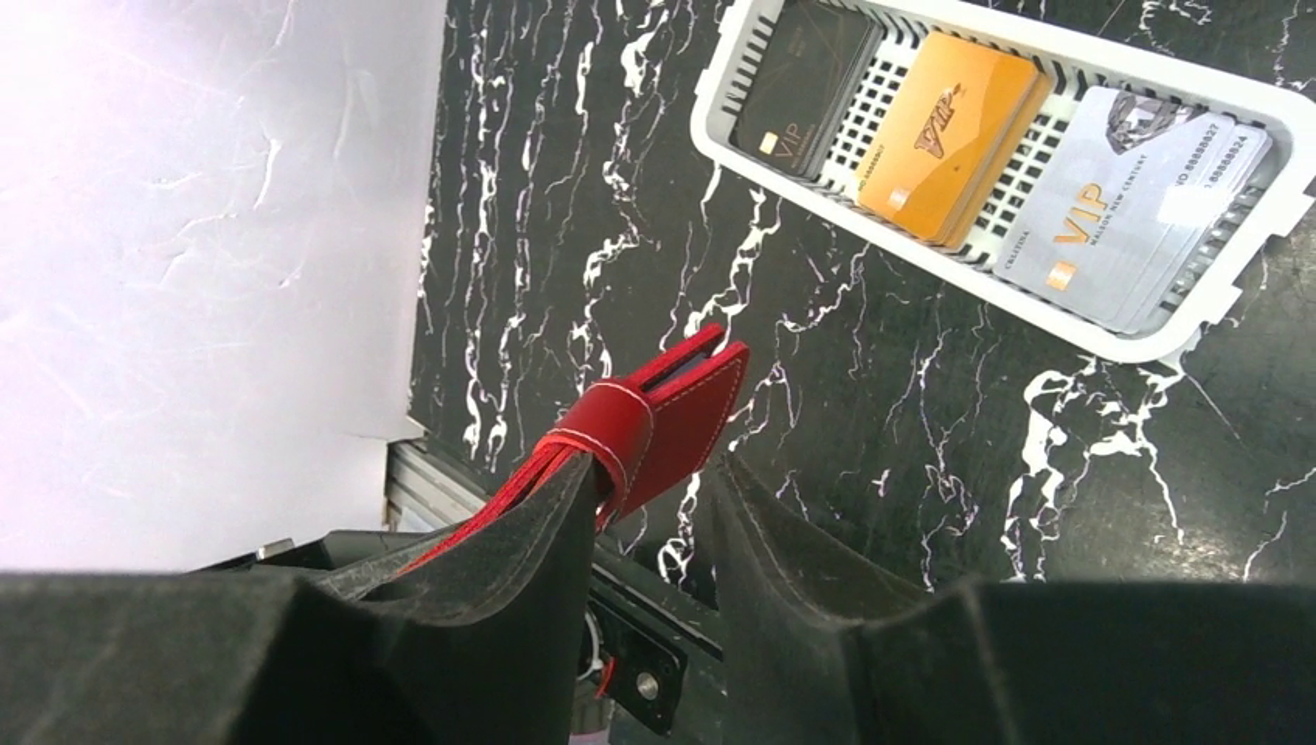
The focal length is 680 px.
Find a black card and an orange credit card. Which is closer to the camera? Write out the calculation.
Black card: pixel (824, 38), depth: about 36.2 cm
Orange credit card: pixel (970, 84), depth: about 31.1 cm
Depths: 31.1 < 36.2
Closer: orange credit card
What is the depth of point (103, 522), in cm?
54.6
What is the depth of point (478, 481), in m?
0.642
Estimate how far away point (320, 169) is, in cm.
59.3
